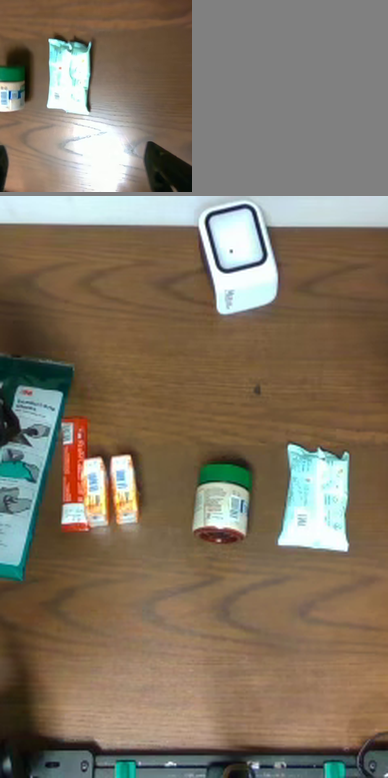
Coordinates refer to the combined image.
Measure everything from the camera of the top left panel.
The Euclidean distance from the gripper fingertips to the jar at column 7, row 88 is 25.0 centimetres.
